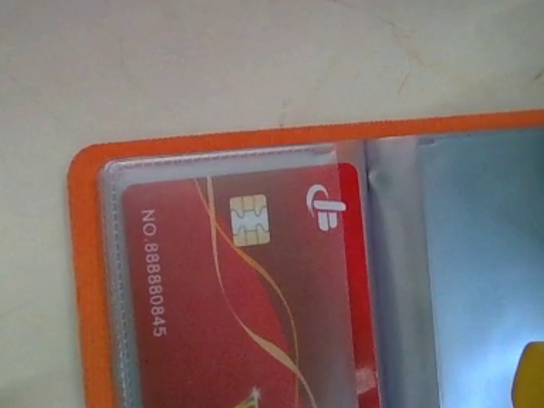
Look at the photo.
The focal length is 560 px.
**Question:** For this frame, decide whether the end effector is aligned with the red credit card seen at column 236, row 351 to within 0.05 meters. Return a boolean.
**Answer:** True

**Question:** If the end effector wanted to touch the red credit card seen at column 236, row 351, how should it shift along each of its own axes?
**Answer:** Right by 0.001 meters; down by 0.022 meters; forward by 0.028 meters

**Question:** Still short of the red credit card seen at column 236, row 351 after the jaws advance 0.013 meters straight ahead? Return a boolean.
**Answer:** True

